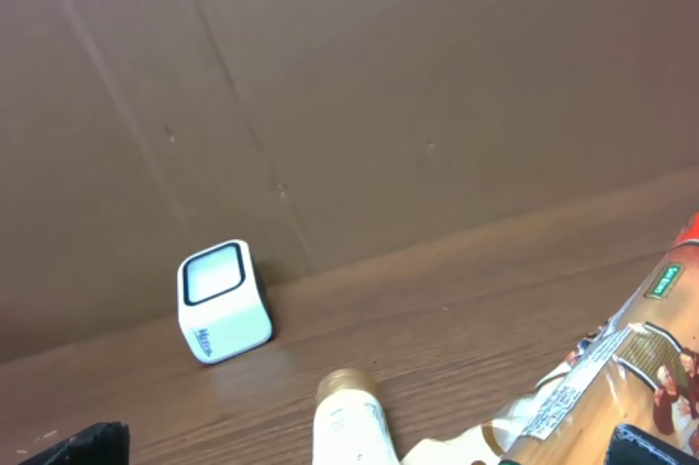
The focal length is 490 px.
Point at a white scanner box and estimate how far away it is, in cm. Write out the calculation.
Location: (223, 303)
Opposite edges: (178, 316), (261, 289)
Size in the image = sqrt((261 - 178)^2 + (316 - 289)^2) = 87 px
Actual size ≈ 9.4 cm
Distance = focal length * actual size / size in the image = 490 * 9.4 / 87 = 52.9 cm
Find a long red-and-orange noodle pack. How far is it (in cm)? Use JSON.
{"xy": [642, 409], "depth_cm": 21.4}
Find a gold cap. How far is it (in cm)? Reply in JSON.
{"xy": [347, 383], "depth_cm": 34.8}
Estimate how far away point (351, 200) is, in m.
0.617
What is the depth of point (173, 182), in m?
0.625
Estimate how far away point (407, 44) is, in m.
0.528
